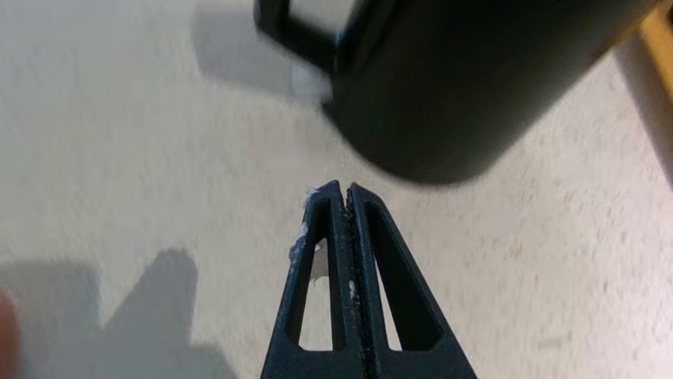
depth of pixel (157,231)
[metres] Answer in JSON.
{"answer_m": 0.274}
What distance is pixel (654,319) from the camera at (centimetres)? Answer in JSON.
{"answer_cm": 32.9}
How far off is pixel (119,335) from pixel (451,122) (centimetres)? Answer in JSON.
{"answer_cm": 21.4}
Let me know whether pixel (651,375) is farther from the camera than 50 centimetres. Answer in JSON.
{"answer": false}
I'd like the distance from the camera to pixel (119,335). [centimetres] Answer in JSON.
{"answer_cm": 24.8}
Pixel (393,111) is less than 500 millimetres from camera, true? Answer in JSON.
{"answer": true}
